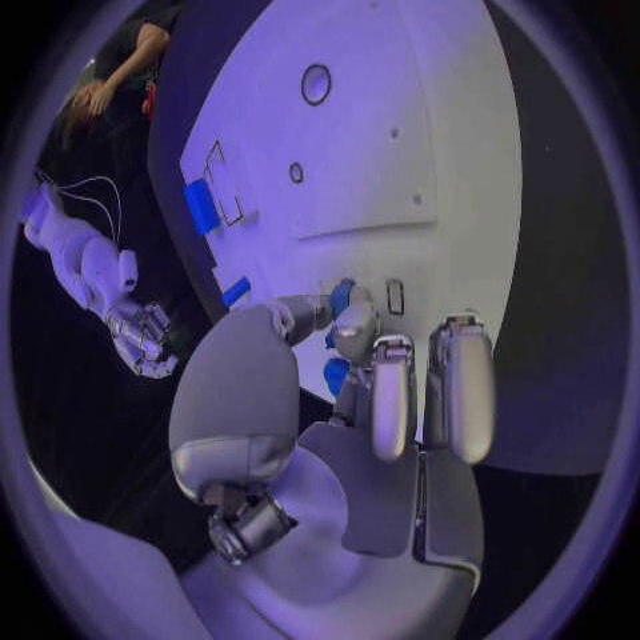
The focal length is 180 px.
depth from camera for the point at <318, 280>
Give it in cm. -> 16.2 centimeters.
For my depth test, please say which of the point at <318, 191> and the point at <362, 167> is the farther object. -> The point at <318, 191>.
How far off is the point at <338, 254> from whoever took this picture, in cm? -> 13.6 centimeters.
